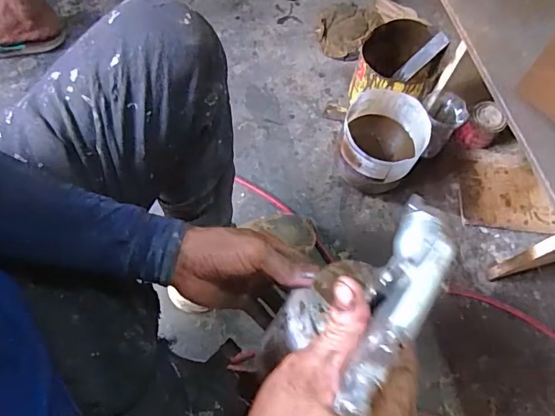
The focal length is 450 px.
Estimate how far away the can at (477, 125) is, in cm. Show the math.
Endpoints: (498, 105), (461, 145)
Real size ≈ 10.9 cm
Size in the image = sqrt((498 - 461)^2 + (145 - 105)^2) = 54 px
Depth = focal length * real size / size in the image = 450 * 10.9 / 54 = 90.8 cm
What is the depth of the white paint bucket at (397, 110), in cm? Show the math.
Endpoints: (382, 88), (382, 192)
Real size ≈ 19.8 cm
Size in the image = 192 - 88 = 104 px
Depth = focal length * real size / size in the image = 450 * 19.8 / 104 = 85.7 cm
